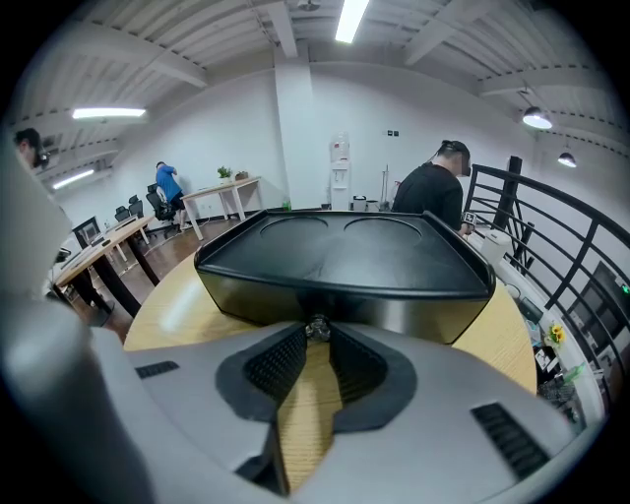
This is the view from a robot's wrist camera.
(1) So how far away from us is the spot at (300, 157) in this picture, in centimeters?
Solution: 213.0cm
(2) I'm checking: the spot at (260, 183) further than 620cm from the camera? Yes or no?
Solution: no
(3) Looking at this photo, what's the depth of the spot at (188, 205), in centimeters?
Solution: 182.3cm
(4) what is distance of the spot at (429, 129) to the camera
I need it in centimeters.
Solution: 177.8cm
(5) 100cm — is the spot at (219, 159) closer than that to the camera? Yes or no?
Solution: no
